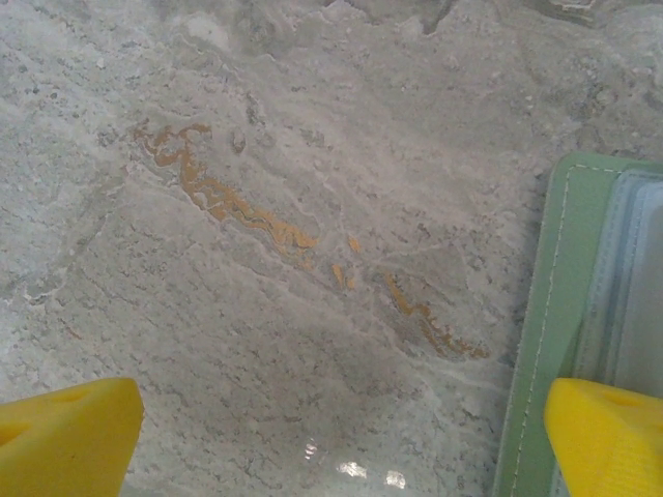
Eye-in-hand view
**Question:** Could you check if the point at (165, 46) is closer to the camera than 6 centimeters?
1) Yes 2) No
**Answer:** 2

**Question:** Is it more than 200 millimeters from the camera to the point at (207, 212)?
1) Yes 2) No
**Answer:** 2

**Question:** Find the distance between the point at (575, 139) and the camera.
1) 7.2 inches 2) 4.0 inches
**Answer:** 2

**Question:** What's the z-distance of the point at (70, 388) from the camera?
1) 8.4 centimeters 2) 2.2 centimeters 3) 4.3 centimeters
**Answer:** 1

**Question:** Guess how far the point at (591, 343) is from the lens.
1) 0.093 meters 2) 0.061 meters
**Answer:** 1

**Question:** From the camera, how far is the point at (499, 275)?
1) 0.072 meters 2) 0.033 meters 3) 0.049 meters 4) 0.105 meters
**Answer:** 4

